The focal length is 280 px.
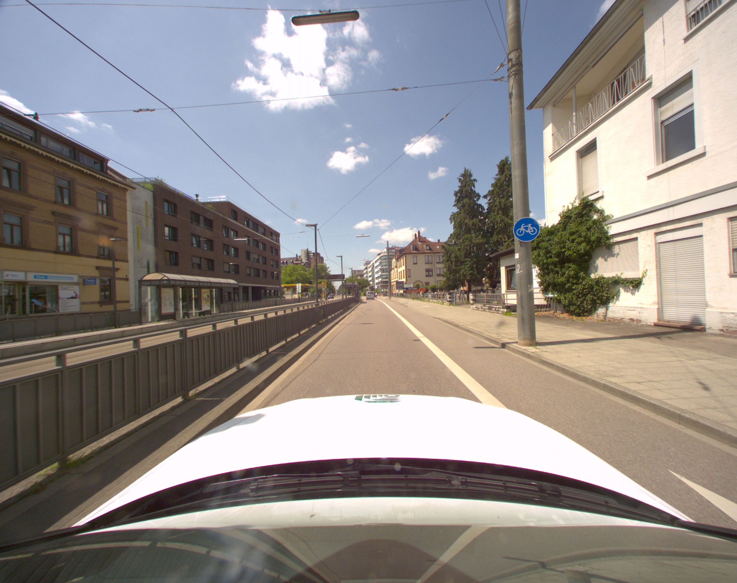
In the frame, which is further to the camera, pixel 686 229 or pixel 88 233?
pixel 88 233

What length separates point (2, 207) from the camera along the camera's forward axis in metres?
17.6

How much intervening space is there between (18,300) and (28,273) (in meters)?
1.85

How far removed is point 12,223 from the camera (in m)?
18.2

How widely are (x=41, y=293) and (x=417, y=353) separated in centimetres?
3215

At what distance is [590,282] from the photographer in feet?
33.9

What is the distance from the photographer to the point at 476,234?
112ft

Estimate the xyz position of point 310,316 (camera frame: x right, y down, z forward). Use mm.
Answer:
(-2566, 1058, 11151)

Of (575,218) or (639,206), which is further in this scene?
(575,218)

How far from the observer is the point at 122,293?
2583 centimetres

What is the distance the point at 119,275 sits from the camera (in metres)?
25.6

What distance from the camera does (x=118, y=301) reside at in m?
25.4

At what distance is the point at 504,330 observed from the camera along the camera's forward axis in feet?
30.7

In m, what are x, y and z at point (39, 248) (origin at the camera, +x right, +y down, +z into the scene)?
(-23.64, -2.91, 19.50)

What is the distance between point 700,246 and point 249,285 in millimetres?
54984

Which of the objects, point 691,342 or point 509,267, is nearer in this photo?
point 691,342

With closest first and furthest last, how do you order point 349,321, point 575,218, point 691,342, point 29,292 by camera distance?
point 691,342 < point 575,218 < point 349,321 < point 29,292

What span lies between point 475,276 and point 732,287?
24694 mm

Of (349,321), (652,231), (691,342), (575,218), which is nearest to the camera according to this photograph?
(691,342)

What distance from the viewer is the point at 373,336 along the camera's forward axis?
9.37 metres

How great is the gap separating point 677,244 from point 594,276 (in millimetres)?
2924

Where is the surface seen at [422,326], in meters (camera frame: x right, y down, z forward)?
(2.12, 1.58, 11.89)

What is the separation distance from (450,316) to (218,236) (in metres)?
39.6
